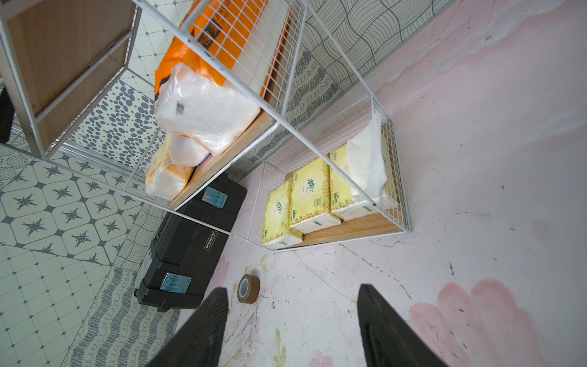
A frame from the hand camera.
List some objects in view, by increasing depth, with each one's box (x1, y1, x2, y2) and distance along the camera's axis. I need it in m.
1. white plastic bag: [155, 63, 260, 155]; 0.149 m
2. orange plastic package: [155, 0, 268, 99]; 0.150 m
3. white wire shelf rack: [35, 0, 411, 245]; 0.167 m
4. white plastic bag: [169, 134, 210, 167]; 0.258 m
5. yellow tissue pack: [145, 134, 194, 201]; 0.286 m
6. white plastic bag: [347, 112, 387, 202]; 0.308 m
7. yellow tissue pack: [330, 143, 397, 221]; 0.319 m
8. yellow tissue pack: [290, 158, 341, 234]; 0.362 m
9. yellow tissue pack: [262, 179, 303, 250]; 0.421 m
10. brown tape roll: [237, 274, 260, 304]; 0.467 m
11. black toolbox: [135, 173, 246, 312]; 0.613 m

